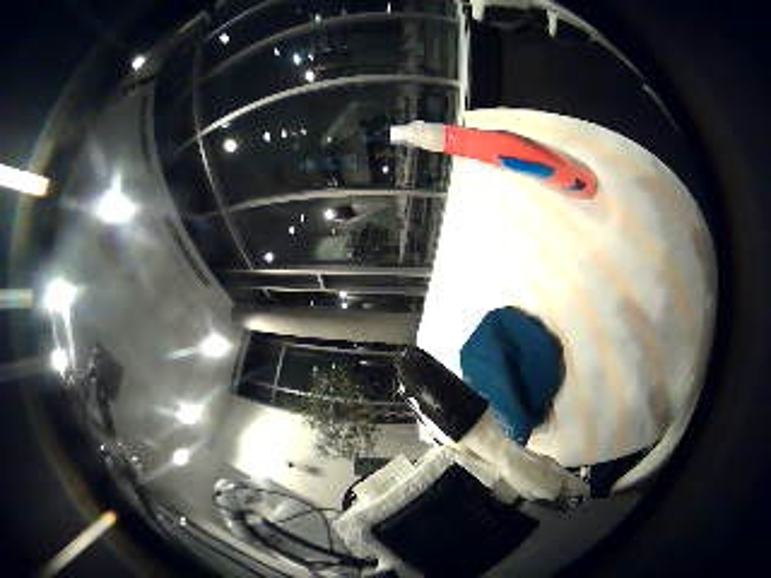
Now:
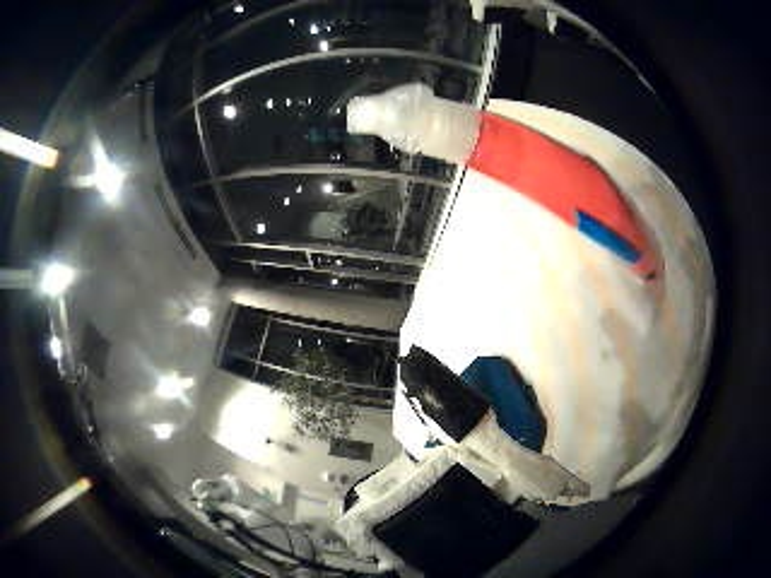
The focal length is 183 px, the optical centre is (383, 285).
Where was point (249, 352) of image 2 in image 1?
[266, 378]
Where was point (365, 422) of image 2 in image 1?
[388, 438]
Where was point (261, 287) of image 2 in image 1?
[274, 313]
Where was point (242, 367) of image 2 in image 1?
[259, 392]
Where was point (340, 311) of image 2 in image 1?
[354, 330]
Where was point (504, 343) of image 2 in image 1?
[509, 296]
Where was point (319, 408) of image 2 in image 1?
[341, 427]
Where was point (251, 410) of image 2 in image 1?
[271, 435]
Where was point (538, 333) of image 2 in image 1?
[531, 275]
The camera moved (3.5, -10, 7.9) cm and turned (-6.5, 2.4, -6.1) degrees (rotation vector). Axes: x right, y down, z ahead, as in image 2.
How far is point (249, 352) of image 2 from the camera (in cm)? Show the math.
Match in image 1: (266, 378)
Lens distortion: too large to triangulate
Depth ≈ 351.6 cm
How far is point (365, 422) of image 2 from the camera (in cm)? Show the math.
Match in image 1: (388, 438)
Lens distortion: too large to triangulate
Depth ≈ 281.7 cm
